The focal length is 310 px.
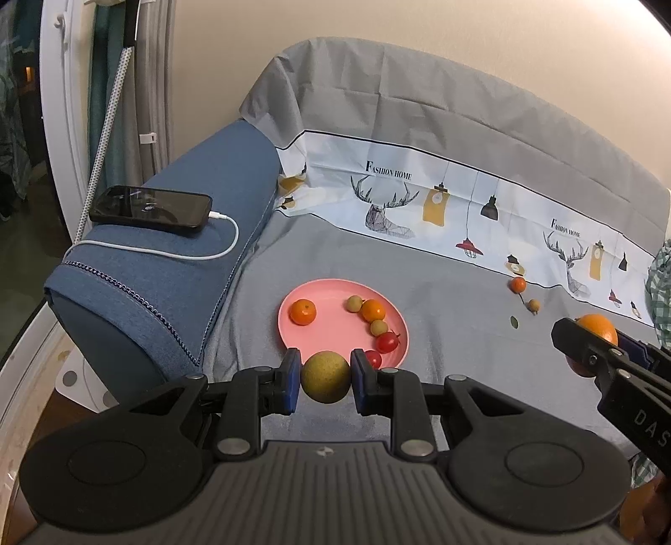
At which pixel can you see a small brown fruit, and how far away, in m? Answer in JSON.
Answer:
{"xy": [533, 305], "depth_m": 0.598}

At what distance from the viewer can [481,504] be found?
0.130 feet

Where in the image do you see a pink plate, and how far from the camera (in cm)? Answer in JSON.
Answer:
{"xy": [331, 329], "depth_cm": 47.8}

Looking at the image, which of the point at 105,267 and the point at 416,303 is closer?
the point at 105,267

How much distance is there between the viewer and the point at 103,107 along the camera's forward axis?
610 mm

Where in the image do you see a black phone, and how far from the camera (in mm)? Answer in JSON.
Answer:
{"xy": [150, 207], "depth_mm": 344}

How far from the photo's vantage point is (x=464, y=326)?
1.754ft

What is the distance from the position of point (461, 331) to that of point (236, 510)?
1.802 feet

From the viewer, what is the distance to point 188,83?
84.1 cm

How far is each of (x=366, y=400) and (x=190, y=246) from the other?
1.043 feet

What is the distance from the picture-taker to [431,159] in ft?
2.422

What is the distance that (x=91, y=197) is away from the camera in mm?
602

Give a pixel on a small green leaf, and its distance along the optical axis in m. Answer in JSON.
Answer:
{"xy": [513, 322], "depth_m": 0.563}

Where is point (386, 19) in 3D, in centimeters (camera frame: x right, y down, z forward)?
(17.1, -75.2, 65.2)

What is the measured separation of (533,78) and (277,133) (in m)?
0.809

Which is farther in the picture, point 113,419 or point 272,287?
point 272,287

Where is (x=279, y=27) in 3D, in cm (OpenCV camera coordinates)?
(-14.6, -76.4, 70.4)

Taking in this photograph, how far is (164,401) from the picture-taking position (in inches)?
3.11

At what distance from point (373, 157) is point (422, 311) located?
1.428 ft

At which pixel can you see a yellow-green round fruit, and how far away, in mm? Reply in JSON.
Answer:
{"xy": [324, 376], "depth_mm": 122}

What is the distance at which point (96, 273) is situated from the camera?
25.9 cm

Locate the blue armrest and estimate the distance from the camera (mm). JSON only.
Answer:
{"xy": [176, 268], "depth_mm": 322}
